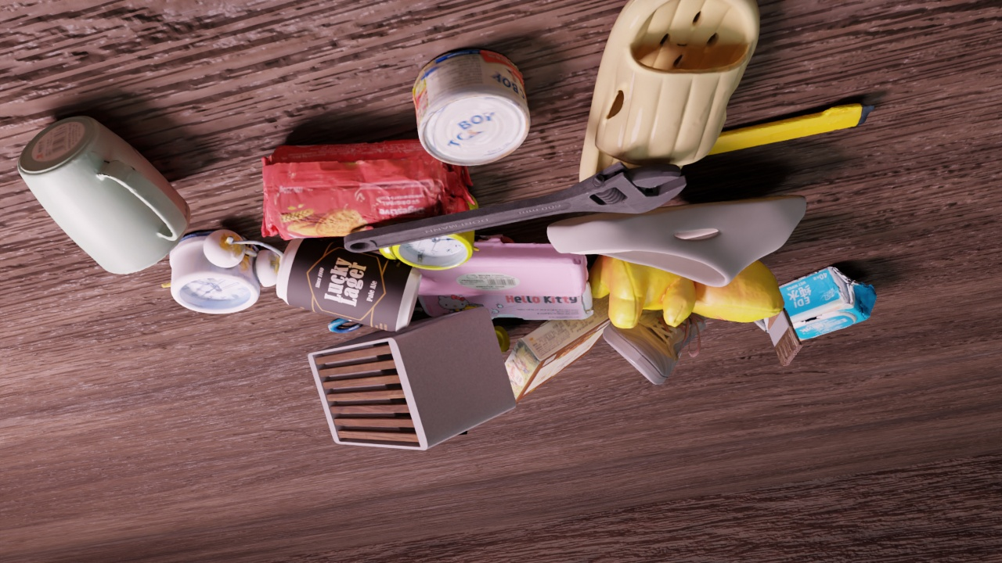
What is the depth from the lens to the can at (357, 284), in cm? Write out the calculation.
Edges: (280, 262), (417, 298)
Real span across the line of sight ≈ 14.0 cm
Span in the image = √((417 - 280)² + (298 - 262)²) = 142 px
Focal length ≈ 720 px
Distance = focal length × real span / span in the image = 720 × 14.0 / 142 = 71.0 cm
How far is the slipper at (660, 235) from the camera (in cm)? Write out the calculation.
Edges: (547, 239), (804, 216)
Real span across the line of sight ≈ 23.9 cm
Span in the image = √((804 - 547)² + (239 - 216)²) = 258 px
Distance = focal length × real span / span in the image = 720 × 23.9 / 258 = 66.7 cm
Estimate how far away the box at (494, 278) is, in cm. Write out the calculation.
Edges: (421, 274), (588, 282)
Real span across the line of sight ≈ 18.2 cm
Span in the image = √((588 - 421)² + (282 - 274)²) = 167 px
Distance = focal length × real span / span in the image = 720 × 18.2 / 167 = 78.5 cm
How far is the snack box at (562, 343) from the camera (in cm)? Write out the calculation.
Edges: (508, 377), (608, 306)
Real span across the line of sight ≈ 15.5 cm
Span in the image = √((608 - 508)² + (377 - 306)²) = 123 px
Distance = focal length × real span / span in the image = 720 × 15.5 / 123 = 90.7 cm
